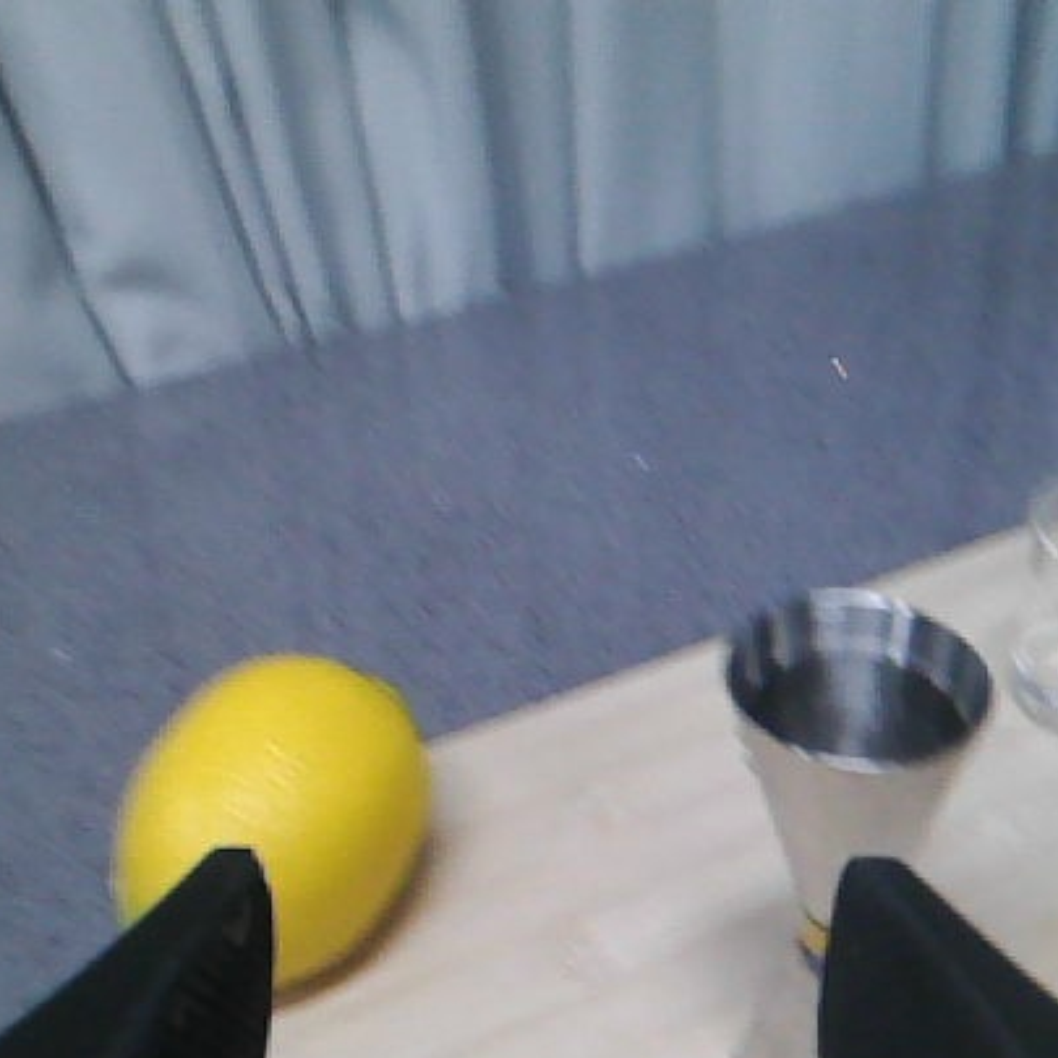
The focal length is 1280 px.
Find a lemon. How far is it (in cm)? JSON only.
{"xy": [291, 758], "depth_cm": 29.5}
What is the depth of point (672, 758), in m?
0.377
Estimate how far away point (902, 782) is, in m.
0.214
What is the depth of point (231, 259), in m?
0.616
